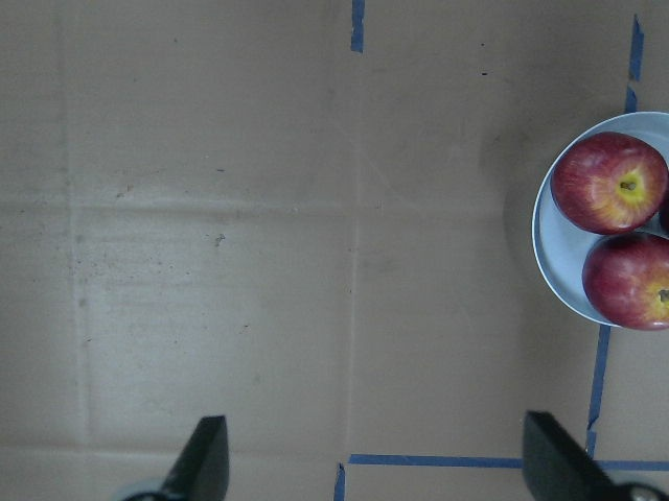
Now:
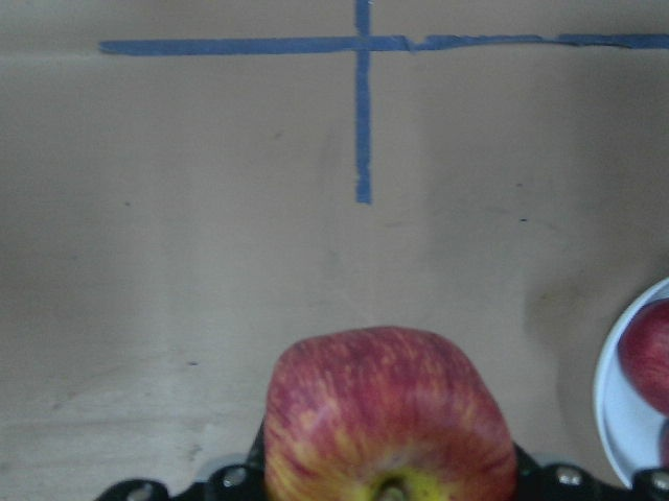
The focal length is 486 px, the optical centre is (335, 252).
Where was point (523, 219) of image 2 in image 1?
[484, 73]
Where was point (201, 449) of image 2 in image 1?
[224, 237]
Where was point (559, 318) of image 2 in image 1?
[508, 157]
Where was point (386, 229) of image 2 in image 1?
[374, 73]
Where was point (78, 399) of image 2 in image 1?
[135, 191]
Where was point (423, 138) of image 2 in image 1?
[408, 0]
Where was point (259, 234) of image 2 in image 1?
[275, 71]
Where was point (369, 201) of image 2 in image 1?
[361, 50]
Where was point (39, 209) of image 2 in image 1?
[112, 41]
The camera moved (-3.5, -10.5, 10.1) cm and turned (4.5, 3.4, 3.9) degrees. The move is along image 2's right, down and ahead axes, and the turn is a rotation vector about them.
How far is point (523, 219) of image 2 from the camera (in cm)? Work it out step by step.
Same point in image 1: (484, 73)
Lens distortion: small
Corrected for the turn = (484, 73) rotated by (-4.5, -3.4, -3.9) degrees = (439, 109)
Disparity in y = 109 - 219 = -110 px
Pixels from centre = 109 - 252 = -143 px
Depth = (focal length * move down - pixels from centre * move ahead) / disparity = (486 * (-10.5) - (-143) * 10.1) / (-110) = (-5103 - (-1444.3)) / (-110) = -3658.7 / (-110) = 33.3 cm
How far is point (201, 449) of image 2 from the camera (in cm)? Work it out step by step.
Same point in image 1: (224, 237)
Lens distortion: small
Corrected for the turn = (224, 237) rotated by (-4.5, -3.4, -3.9) degrees = (194, 284)
Disparity in y = 284 - 449 = -165 px
Pixels from centre = 284 - 252 = 32 px
Depth = (focal length * move down - pixels from centre * move ahead) / disparity = (486 * (-10.5) - 32 * 10.1) / (-165) = (-5103 - 323.2) / (-165) = -5426.2 / (-165) = 32.9 cm
